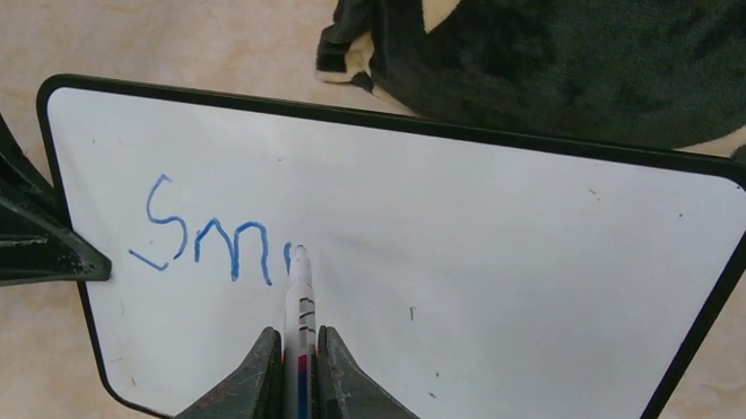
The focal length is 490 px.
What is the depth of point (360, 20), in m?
0.384
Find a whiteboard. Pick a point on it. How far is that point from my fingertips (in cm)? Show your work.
Where the fingertips would meet: at (303, 337), depth ≈ 14.9 cm
Whiteboard: at (521, 258), depth ≈ 19.3 cm
Ahead = object depth − fingertip depth = 19.3 − 14.9 = 4.4 cm
Right of the fingertips ≈ 8.5 cm
Down from the fingertips ≈ -2.5 cm
Total distance = √(ahead² + right² + down²) = √(4.4² + 8.5² + (-2.5)²) = 9.9 cm
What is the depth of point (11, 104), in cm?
50.5
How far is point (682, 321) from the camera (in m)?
0.184
